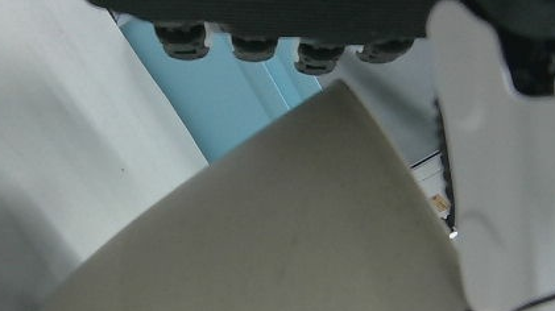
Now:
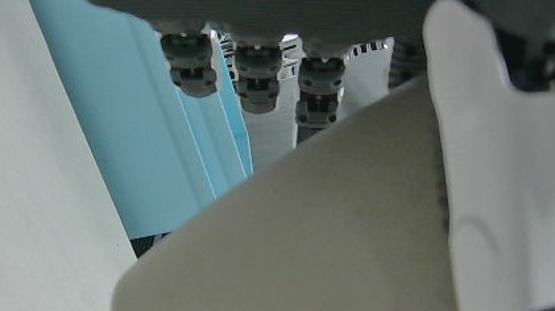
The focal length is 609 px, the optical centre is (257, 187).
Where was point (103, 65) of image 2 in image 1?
[241, 139]
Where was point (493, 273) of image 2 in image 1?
moved
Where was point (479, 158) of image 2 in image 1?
moved
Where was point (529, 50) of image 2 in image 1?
on the gripper
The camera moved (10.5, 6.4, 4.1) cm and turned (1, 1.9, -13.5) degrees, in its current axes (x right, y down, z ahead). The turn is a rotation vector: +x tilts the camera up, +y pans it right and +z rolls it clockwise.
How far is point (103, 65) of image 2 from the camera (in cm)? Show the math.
In image 1: (241, 139)
Lens distortion: small
Corrected for the turn = (241, 139) rotated by (-1, -1.9, 13.5) degrees = (231, 145)
Parallax in x = 231 − 103 = 128 px
Pixels from centre = 231 − 257 = -26 px
Depth = (focal length × move right − pixels from centre × move ahead) ÷ parallax = (609 × 10.5 − (-26) × 4.1) ÷ 128 = (6394.5 − (-106.6)) ÷ 128 = 6501.1 ÷ 128 = 50.8 cm
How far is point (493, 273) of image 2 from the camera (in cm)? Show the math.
In image 1: it moved, so can't triangulate
Estimated depth ≈ 8.0 cm
